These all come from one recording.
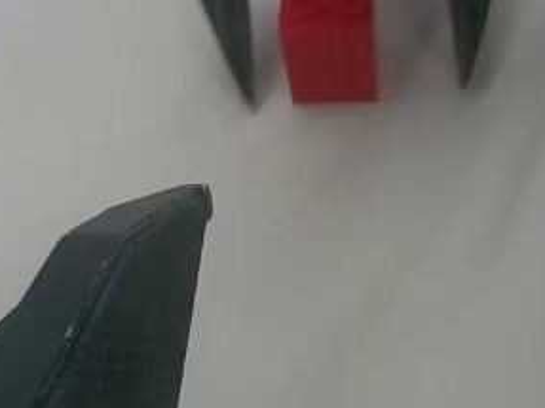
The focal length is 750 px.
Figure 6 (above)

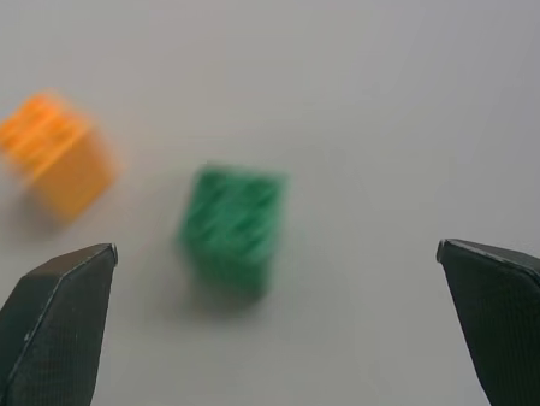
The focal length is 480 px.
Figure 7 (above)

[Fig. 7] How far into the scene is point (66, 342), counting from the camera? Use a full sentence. The z-distance from the camera to point (66, 342) is 6.9 cm.
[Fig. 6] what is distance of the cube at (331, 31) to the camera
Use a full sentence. The distance from the camera to the cube at (331, 31) is 23.2 cm.
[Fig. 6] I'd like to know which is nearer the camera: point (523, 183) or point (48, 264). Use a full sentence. Of the two, point (523, 183) and point (48, 264), the one nearest the camera is point (48, 264).
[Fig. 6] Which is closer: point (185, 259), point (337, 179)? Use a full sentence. In the depth comparison of point (185, 259) and point (337, 179), the closer one is point (185, 259).
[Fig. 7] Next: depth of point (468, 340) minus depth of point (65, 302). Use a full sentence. The depth of point (468, 340) exceeds that of point (65, 302) by 2.4 cm.
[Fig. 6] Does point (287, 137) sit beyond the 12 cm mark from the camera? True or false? true
